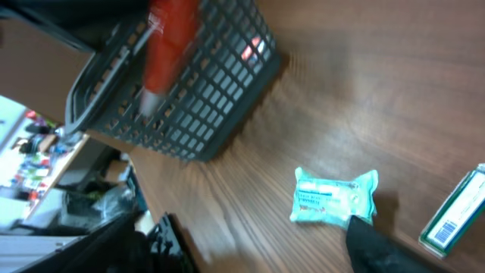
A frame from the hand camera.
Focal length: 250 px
If the teal packet at pixel 329,200 is the target, which direction of camera turn would correct the aim, right or left?
Right

As the wrist camera sees it, which direction, left or right, brings the gripper toward contact with the teal packet at pixel 329,200?
Right

